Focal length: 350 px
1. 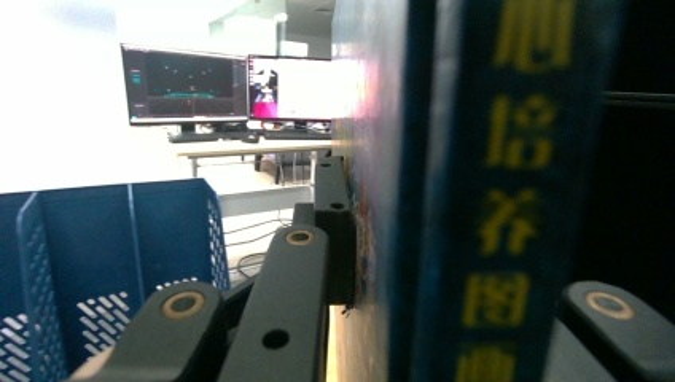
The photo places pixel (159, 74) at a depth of 1.628 meters.
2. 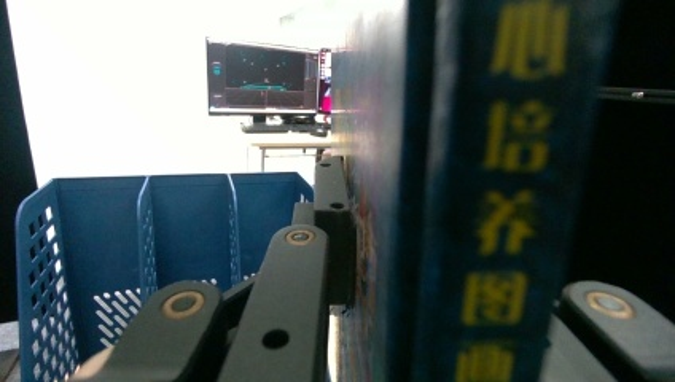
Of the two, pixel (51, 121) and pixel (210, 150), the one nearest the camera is pixel (51, 121).
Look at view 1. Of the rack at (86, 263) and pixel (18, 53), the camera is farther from pixel (18, 53).
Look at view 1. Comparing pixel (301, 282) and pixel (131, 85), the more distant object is pixel (131, 85).
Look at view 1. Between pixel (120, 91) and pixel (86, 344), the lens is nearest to pixel (86, 344).
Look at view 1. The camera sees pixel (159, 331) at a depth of 0.057 meters.
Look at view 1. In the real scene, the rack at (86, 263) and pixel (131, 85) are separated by 1.450 meters, point to point.
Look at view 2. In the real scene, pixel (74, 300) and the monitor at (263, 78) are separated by 1.589 meters, point to point.
